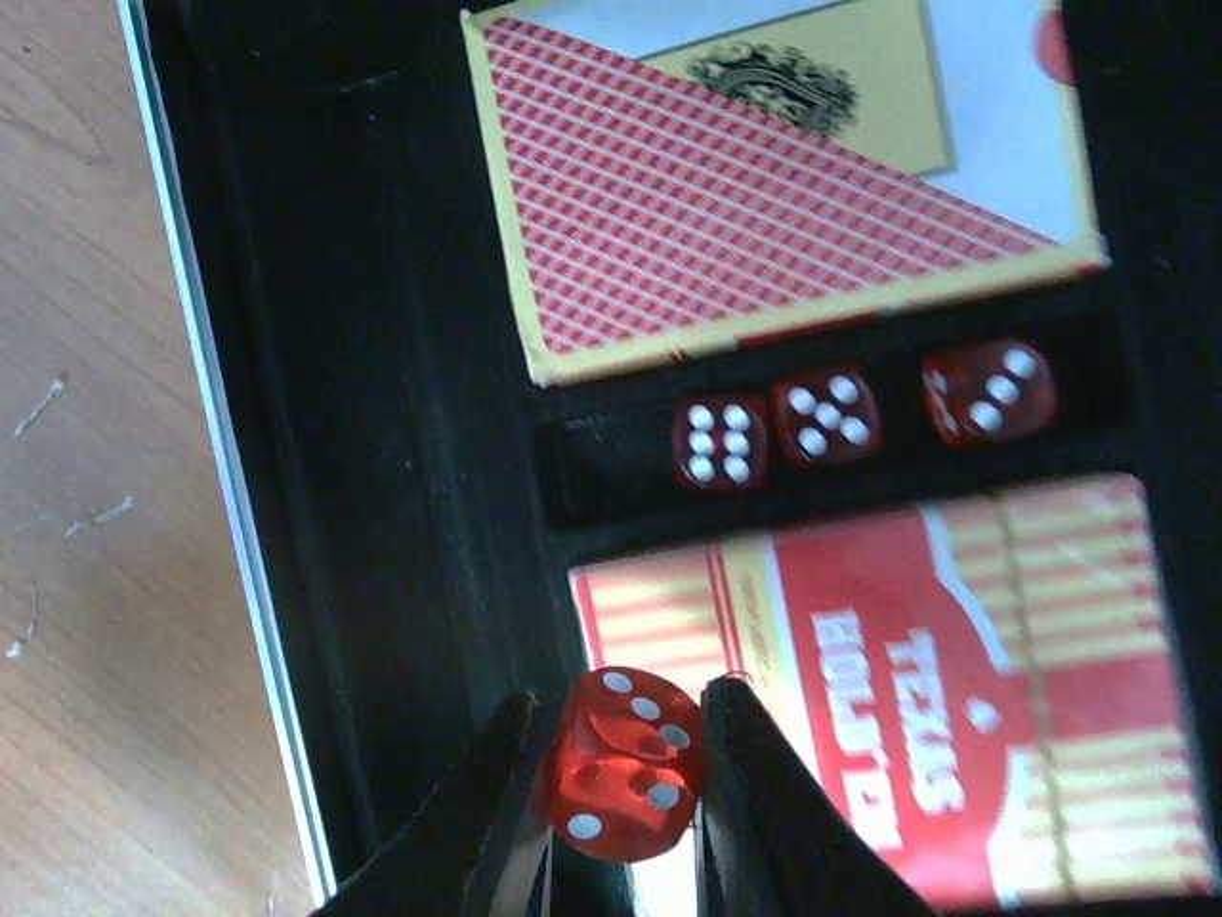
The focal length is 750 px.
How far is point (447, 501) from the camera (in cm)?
15.2
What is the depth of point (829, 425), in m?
0.12
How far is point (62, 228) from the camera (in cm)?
17.0
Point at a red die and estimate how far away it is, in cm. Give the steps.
Position in the image: (625, 765)
Edge pixels: (601, 856), (653, 675)
Span in pixels = √((653 - 601)² + (856 - 675)²) = 188 px
True span ≈ 2.2 cm
Distance = focal length · true span / span in pixels = 750 · 2.2 / 188 = 8.8 cm
